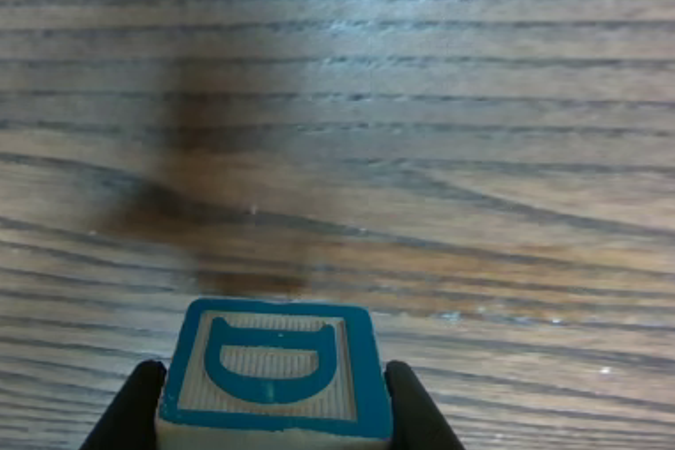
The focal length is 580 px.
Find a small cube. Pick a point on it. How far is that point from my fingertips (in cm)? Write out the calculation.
Where the fingertips would meet: at (251, 397), depth ~ 9.5 cm
Small cube: at (273, 413), depth ~ 7.5 cm
Forward = object depth - fingertip depth = 7.5 - 9.5 = -2.0 cm
Right of the fingertips ~ 0.3 cm
Down from the fingertips ~ -0.5 cm
Straight-line distance = sqrt(forward**2 + right**2 + down**2) = sqrt((-2.0)**2 + 0.3**2 + (-0.5)**2) = 2.1 cm
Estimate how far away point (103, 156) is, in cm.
12.1
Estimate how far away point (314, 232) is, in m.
0.12
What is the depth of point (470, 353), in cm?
13.2
